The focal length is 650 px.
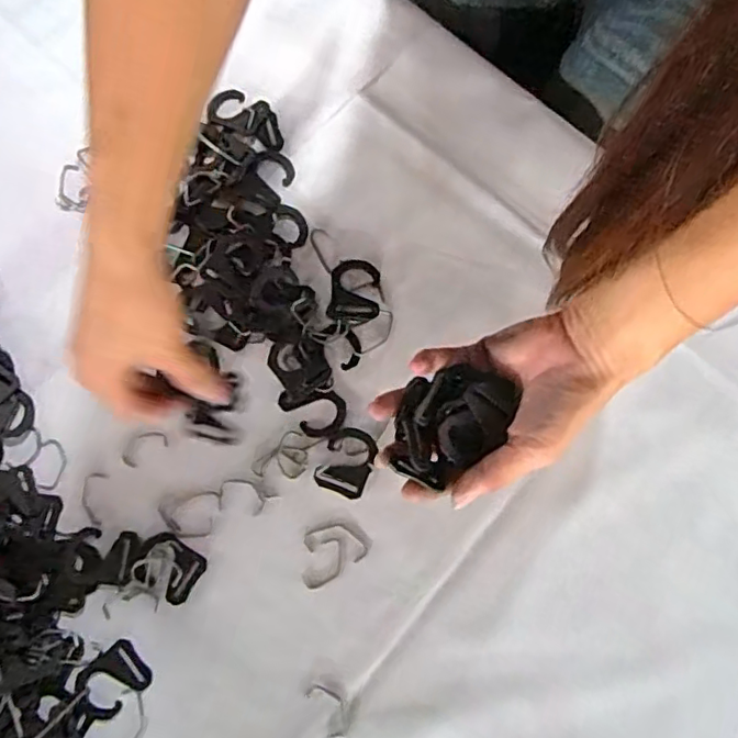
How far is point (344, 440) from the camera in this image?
0.436m

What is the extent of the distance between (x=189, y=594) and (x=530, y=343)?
0.873 ft

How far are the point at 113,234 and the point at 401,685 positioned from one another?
31.1 cm

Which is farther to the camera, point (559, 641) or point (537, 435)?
point (559, 641)

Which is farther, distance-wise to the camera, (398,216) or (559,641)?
(398,216)

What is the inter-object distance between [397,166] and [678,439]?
27.8 centimetres

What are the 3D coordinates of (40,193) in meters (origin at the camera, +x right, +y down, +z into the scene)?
(-0.247, -0.132, 0.486)

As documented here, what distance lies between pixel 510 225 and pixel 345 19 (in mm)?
211

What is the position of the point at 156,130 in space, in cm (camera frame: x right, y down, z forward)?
(-10.1, -11.3, 30.7)

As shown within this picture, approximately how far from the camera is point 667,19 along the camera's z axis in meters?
0.390

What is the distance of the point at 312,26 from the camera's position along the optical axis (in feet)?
1.631

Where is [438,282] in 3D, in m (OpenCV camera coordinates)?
(0.050, -0.061, 0.459)

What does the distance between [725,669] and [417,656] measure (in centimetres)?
19.0

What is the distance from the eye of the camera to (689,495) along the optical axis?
0.427 m

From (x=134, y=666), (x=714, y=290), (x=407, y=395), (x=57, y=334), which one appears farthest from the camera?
(x=57, y=334)

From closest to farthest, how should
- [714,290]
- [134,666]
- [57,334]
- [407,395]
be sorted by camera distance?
[714,290] → [407,395] → [134,666] → [57,334]

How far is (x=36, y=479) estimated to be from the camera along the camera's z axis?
43.2 cm

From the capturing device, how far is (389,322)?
0.456 m

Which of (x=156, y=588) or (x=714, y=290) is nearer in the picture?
(x=714, y=290)

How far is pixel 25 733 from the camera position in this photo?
1.250 feet

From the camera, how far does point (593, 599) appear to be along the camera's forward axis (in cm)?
41.4

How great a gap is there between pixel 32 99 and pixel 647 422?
1.692ft

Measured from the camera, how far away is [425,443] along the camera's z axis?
35.6cm
